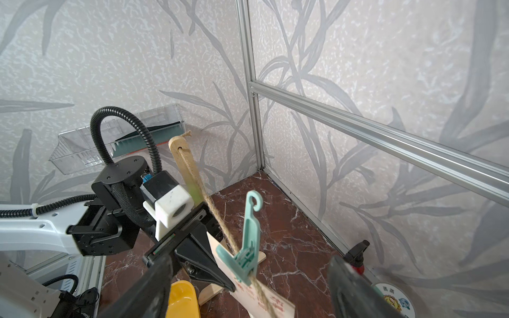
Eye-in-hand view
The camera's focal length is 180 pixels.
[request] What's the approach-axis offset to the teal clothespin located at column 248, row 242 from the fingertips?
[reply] Approx. 4.1 centimetres.
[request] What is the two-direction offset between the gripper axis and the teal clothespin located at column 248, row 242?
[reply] Left: 0.1 centimetres, down: 3.4 centimetres.
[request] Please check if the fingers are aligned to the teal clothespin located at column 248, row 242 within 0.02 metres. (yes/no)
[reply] No
